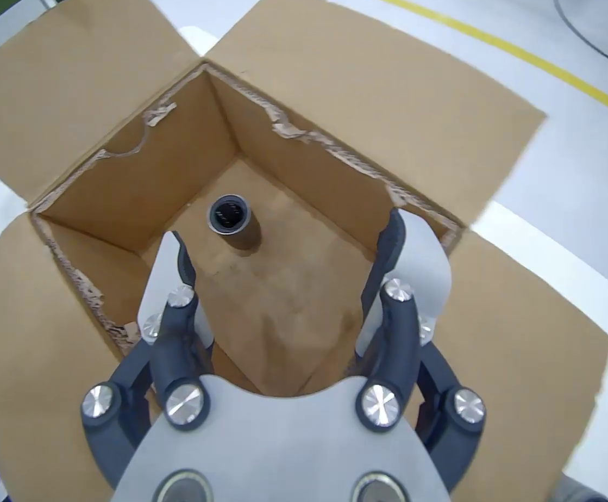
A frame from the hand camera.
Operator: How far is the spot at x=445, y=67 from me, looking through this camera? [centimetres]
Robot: 20.0 cm
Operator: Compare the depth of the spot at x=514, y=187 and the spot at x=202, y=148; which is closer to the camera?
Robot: The spot at x=202, y=148
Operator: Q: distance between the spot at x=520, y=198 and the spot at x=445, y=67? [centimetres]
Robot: 110.7 cm
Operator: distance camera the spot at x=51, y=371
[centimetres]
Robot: 17.4 cm
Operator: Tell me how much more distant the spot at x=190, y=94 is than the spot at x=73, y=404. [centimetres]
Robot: 9.2 cm
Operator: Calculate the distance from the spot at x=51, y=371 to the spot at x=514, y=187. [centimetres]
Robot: 139.0 cm
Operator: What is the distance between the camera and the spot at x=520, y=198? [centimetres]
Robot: 101.1 cm
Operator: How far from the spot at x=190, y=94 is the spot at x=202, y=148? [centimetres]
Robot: 7.5 cm
